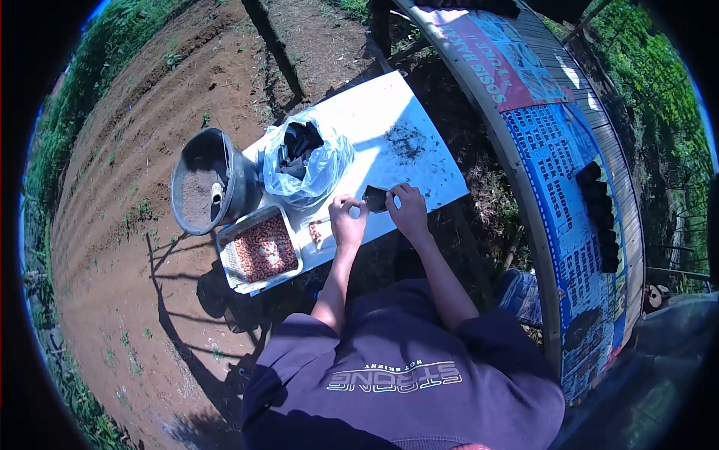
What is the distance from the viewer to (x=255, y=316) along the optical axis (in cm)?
120.3

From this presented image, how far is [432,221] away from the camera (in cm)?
131.3

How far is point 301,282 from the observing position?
136.1 cm

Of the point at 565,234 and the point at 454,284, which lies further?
the point at 565,234

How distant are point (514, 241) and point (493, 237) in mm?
144

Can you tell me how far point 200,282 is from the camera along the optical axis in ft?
3.874

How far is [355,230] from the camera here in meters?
0.483

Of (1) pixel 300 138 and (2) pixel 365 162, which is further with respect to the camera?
(2) pixel 365 162

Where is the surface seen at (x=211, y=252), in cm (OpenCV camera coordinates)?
(-102.5, 13.7, 119.8)

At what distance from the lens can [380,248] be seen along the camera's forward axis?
1.296 m

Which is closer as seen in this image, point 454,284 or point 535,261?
point 454,284

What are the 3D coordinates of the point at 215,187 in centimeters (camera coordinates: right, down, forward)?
(-39.4, -10.7, 47.4)

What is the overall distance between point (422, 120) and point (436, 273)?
477 mm

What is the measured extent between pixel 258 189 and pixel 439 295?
59.9 cm

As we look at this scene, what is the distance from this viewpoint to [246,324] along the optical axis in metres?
1.203

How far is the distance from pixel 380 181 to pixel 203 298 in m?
1.377

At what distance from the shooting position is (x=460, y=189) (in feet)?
2.116

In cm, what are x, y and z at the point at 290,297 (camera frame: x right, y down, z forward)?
(-49.7, 40.4, 129.4)

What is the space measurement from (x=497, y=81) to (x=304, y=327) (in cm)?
89.8

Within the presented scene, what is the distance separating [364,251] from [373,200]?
0.735 meters

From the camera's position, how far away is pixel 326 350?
33.3 cm
